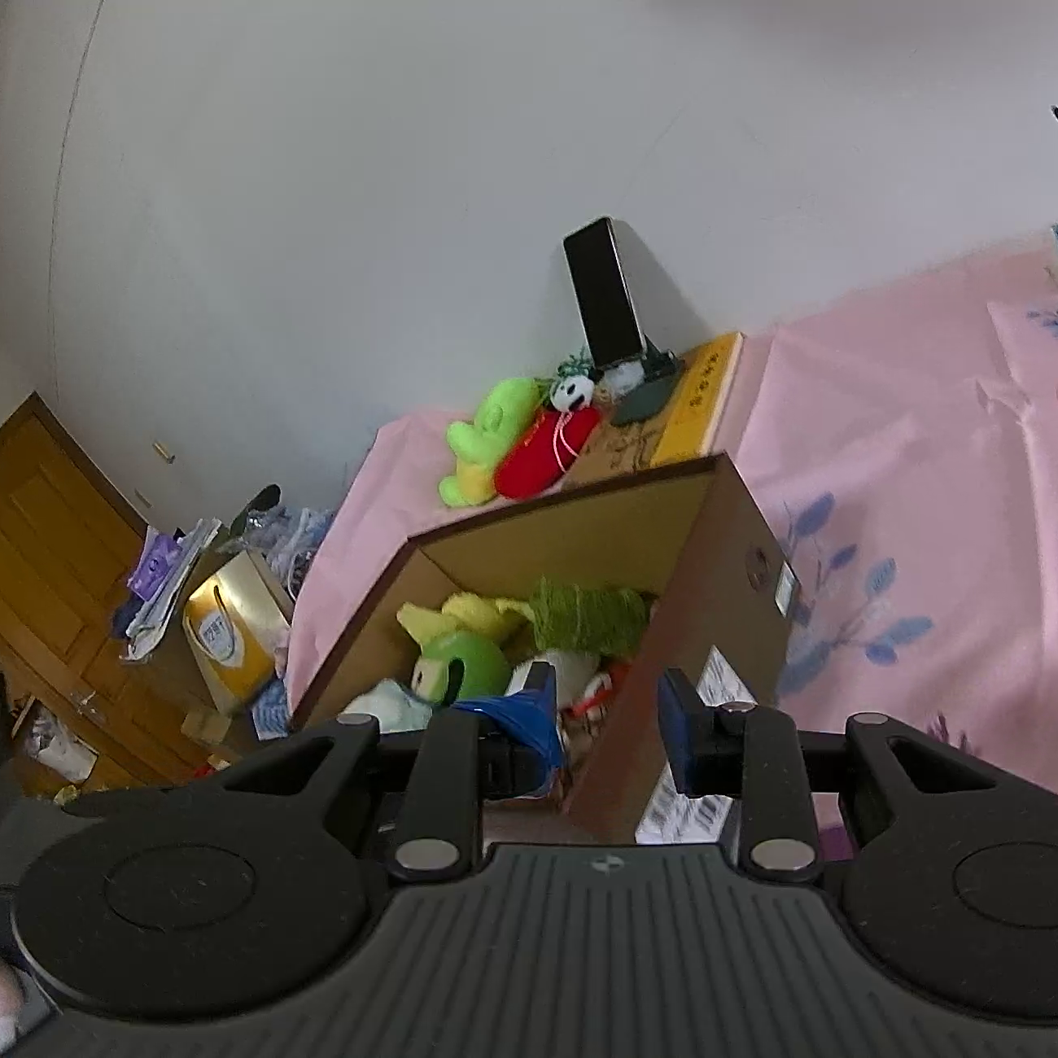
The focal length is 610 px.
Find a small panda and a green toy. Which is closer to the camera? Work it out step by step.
Small panda: pixel (572, 395), depth ≈ 68.1 cm
Green toy: pixel (504, 413), depth ≈ 76.0 cm
Depths: 68.1 < 76.0
Closer to the camera: small panda
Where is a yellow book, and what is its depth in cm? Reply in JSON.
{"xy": [699, 402], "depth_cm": 59.5}
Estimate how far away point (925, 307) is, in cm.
48.6
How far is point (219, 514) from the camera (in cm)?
158.9
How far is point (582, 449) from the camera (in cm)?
69.1
